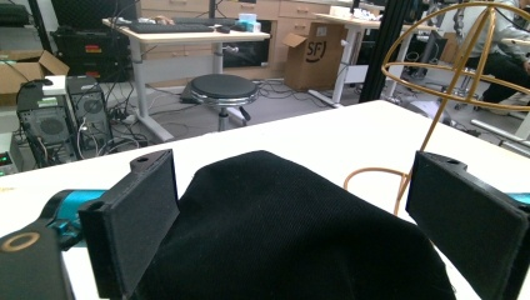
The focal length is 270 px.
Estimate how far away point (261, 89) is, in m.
2.70
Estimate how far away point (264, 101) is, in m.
2.43
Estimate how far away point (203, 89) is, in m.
1.16
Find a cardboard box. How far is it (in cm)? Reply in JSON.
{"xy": [315, 49], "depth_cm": 257.8}
